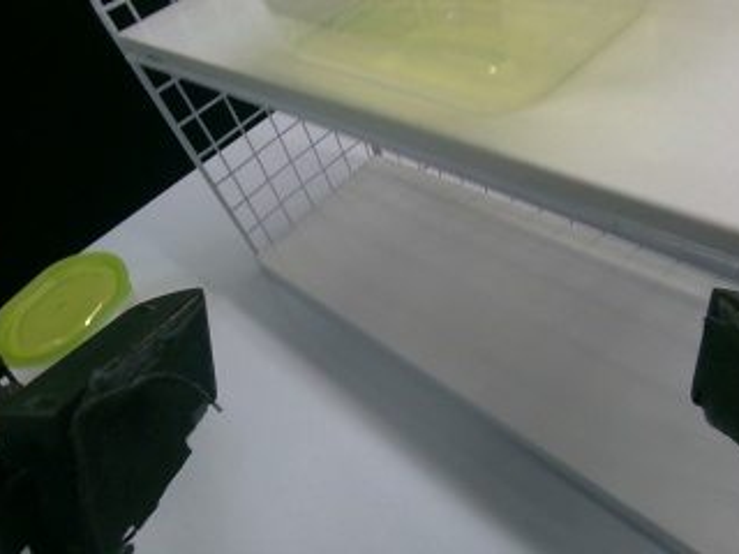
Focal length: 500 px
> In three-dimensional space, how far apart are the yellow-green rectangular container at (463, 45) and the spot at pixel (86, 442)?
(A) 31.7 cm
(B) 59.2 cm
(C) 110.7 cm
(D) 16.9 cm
(D)
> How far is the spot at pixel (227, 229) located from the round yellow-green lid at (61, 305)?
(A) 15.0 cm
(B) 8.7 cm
(A)
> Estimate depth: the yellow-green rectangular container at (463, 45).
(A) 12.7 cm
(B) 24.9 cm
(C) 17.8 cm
(C)
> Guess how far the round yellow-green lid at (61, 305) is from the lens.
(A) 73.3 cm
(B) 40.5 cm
(B)
